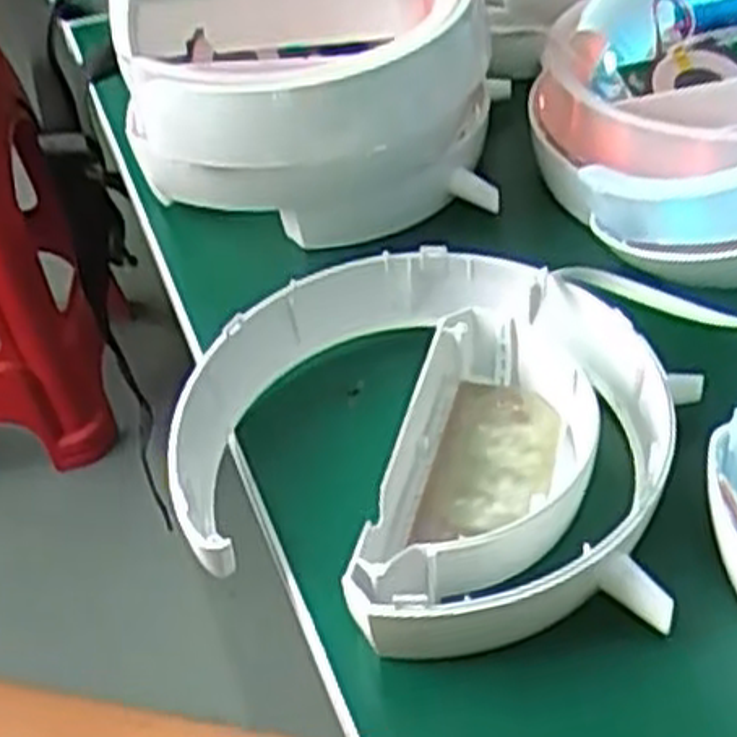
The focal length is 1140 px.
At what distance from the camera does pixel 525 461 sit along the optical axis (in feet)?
1.19

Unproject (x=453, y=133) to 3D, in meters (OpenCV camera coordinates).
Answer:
(0.035, -0.094, 0.464)

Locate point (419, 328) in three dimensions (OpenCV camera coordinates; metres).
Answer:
(0.019, -0.014, 0.419)

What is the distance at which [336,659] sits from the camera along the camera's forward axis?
334 mm

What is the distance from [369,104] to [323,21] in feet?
0.46

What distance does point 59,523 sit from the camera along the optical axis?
142.2cm

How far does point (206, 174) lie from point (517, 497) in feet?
0.56

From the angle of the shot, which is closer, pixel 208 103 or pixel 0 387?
pixel 208 103

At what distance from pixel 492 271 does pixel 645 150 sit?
95 mm

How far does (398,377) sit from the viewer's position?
41.2 cm

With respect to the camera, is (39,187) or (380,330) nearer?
(380,330)

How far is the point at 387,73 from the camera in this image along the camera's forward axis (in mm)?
419

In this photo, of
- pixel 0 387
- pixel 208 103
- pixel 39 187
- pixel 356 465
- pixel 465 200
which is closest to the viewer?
pixel 356 465

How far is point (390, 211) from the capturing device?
1.540 ft

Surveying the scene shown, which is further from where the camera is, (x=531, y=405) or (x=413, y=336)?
(x=413, y=336)

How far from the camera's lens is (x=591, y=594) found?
31.7 centimetres

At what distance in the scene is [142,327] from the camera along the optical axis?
1.61 meters

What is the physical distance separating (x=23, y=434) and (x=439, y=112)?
1.03 meters

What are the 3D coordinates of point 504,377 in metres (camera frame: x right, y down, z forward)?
(0.046, 0.003, 0.387)

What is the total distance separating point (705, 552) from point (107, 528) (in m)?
1.16

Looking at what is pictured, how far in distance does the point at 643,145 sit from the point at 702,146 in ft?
0.10

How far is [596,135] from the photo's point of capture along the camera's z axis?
0.47m

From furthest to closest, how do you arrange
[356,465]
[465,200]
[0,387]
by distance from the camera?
[0,387] > [465,200] > [356,465]
